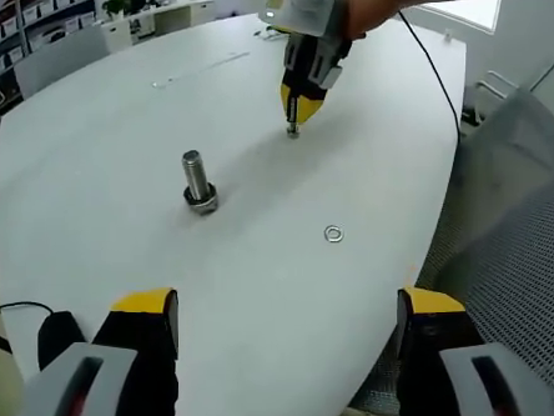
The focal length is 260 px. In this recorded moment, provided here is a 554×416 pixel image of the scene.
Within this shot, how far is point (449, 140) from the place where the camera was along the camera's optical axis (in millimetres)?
387

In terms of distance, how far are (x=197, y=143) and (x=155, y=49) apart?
0.69 meters

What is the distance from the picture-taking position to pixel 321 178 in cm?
31.6

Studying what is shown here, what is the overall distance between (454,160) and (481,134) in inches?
2.68

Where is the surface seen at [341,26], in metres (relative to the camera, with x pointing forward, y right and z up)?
(0.233, 0.071, 0.196)

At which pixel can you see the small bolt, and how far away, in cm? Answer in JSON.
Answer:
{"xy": [291, 131], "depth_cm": 36.5}

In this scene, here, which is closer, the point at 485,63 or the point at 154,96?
the point at 154,96

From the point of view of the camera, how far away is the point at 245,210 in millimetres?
281

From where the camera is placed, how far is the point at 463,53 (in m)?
1.02

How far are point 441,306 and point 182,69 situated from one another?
69.6 centimetres

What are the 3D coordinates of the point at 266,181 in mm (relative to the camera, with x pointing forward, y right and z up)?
(309, -12, 31)

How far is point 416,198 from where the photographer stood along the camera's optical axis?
0.970 ft

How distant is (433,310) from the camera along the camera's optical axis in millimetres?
85

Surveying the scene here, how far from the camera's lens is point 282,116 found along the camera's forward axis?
410mm

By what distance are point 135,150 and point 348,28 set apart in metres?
0.34

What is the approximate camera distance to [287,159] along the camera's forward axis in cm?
33.7

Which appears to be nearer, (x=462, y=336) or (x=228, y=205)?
(x=462, y=336)

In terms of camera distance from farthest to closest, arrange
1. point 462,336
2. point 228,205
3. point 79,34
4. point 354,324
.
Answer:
point 79,34 > point 228,205 > point 354,324 > point 462,336

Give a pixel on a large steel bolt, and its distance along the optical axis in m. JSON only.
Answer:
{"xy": [197, 181], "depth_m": 0.249}
